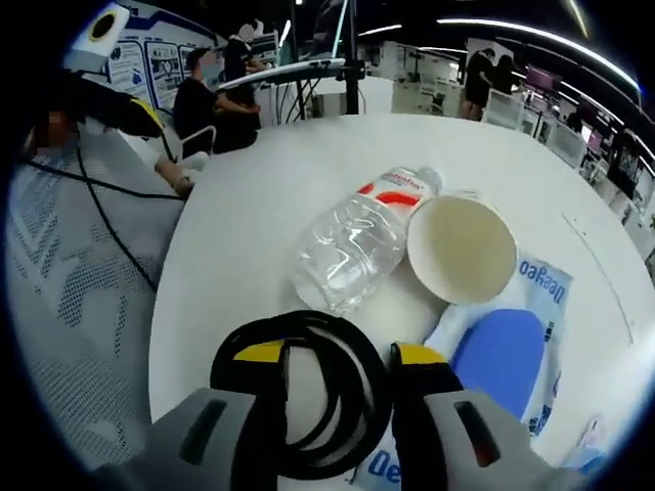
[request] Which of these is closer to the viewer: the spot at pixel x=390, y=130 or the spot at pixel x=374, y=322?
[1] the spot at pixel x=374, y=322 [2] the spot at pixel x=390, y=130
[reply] [1] the spot at pixel x=374, y=322
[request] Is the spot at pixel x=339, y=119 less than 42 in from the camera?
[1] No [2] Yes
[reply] [2] Yes
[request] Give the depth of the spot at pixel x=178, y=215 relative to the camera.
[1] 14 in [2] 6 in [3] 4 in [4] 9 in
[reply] [4] 9 in
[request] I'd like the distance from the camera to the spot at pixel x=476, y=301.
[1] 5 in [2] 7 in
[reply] [1] 5 in
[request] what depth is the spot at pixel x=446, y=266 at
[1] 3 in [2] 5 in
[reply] [2] 5 in
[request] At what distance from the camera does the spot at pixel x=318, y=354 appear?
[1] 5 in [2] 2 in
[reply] [1] 5 in
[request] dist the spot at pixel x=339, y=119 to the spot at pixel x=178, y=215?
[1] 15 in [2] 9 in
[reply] [1] 15 in
